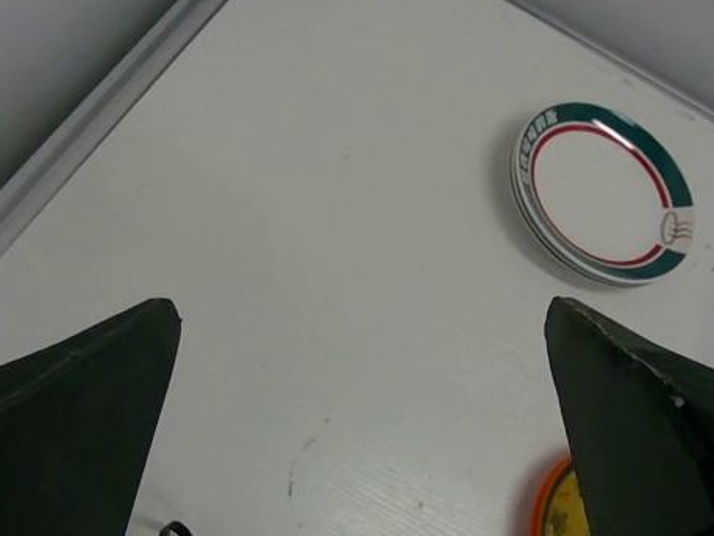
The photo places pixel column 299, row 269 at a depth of 494 mm.
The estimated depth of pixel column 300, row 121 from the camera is 552 mm.
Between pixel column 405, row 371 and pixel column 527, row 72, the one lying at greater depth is pixel column 527, row 72.
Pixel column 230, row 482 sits 420 mm from the camera.
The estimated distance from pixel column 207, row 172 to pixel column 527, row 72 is 365 mm.
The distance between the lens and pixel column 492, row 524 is 452 mm.
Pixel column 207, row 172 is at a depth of 509 mm.
